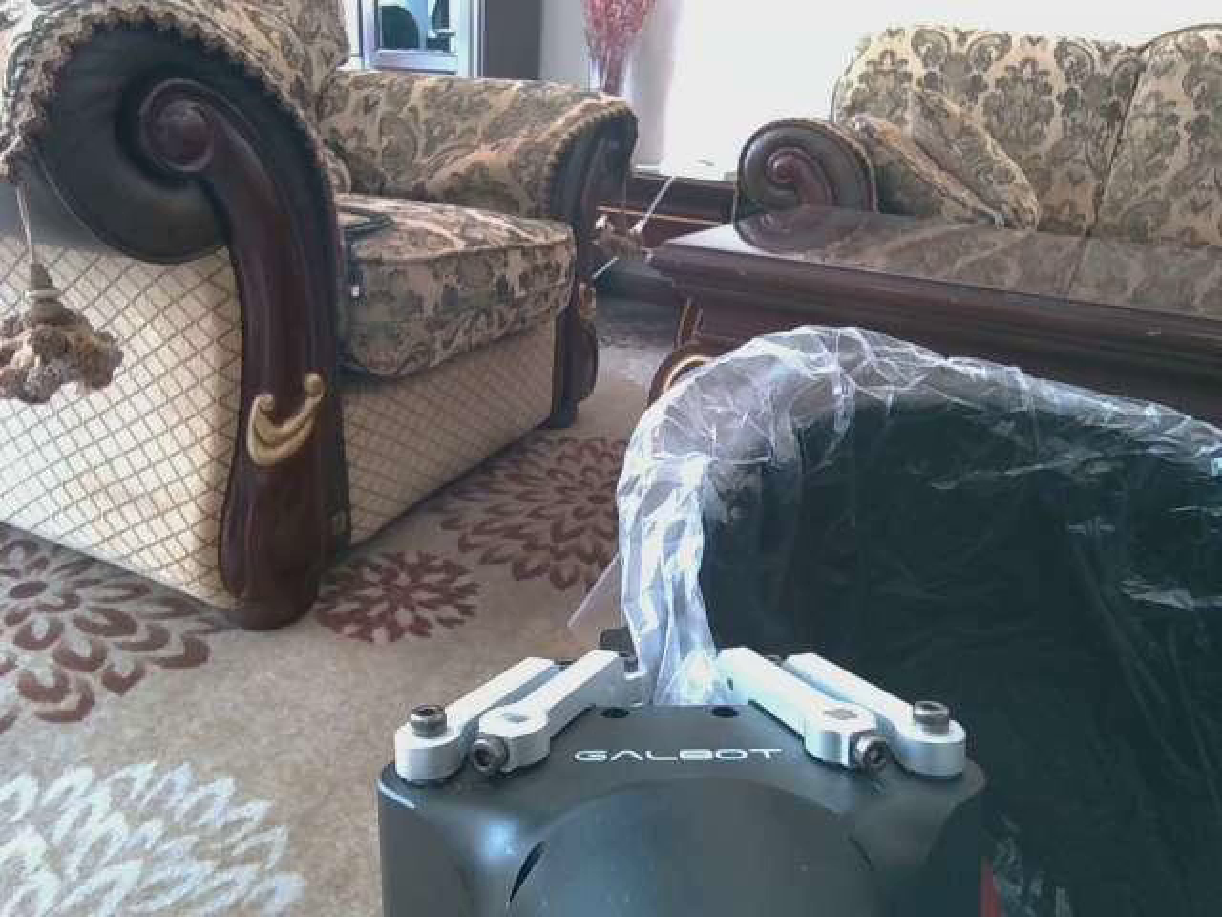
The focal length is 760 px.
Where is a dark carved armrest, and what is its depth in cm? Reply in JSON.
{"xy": [799, 163], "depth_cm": 176.9}
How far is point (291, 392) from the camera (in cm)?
85.1
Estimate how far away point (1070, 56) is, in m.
2.027
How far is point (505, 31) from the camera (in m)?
2.589
